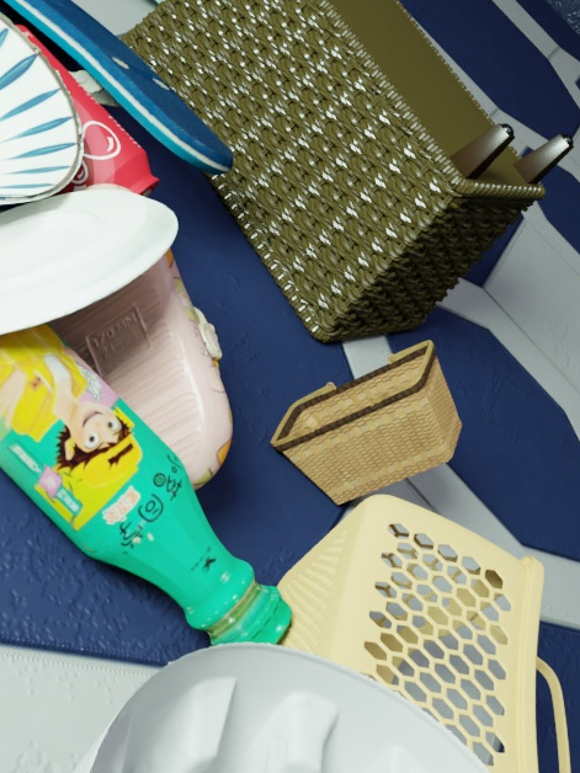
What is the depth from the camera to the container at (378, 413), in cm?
73.5
